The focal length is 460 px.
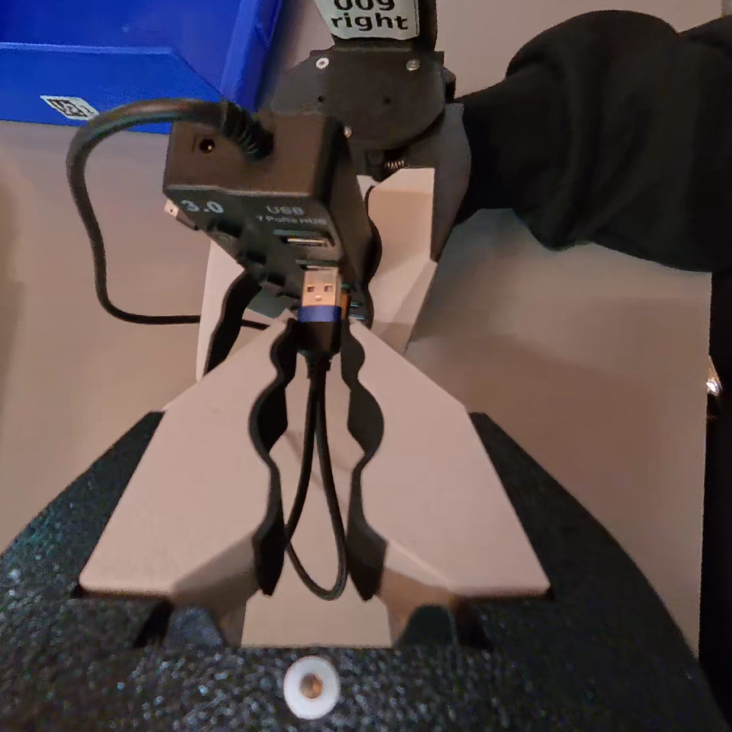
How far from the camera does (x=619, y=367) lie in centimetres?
30.3

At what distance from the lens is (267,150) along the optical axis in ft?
0.343

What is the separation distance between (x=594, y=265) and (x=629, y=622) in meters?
0.289

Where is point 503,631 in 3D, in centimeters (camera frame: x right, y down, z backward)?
(1.7, 3.4, -6.1)

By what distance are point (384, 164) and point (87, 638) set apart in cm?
18.7

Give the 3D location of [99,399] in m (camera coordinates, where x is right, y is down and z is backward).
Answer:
(-0.213, 0.026, -0.339)

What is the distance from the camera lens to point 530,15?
0.341 metres

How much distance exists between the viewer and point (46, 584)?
0.059m

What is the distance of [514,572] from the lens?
0.224 feet

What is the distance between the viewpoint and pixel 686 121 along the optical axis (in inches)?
9.81

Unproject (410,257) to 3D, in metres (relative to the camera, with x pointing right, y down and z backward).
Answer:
(0.015, -0.041, -0.175)

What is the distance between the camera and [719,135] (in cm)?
25.2

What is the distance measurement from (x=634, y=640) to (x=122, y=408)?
1.162ft

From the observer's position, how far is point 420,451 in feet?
0.290

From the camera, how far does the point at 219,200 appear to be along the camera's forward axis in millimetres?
108

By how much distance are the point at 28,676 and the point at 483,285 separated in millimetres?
308
